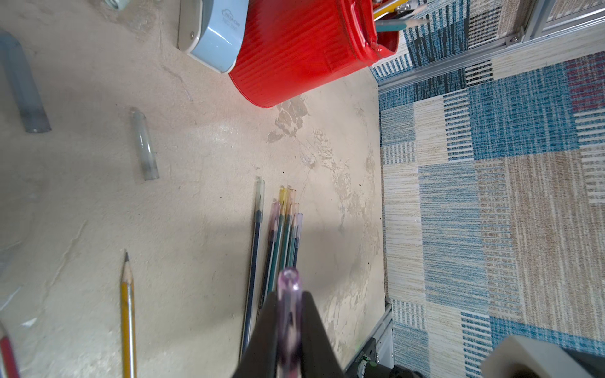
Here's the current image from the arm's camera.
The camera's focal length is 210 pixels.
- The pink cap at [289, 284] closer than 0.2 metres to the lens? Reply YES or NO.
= YES.
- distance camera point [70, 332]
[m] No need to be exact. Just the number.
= 0.12
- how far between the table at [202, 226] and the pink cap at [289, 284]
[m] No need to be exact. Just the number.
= 0.13
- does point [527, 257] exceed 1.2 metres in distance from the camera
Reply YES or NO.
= NO.
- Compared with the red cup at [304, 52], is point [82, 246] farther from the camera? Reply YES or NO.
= NO.
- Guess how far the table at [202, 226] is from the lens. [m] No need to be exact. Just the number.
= 0.19
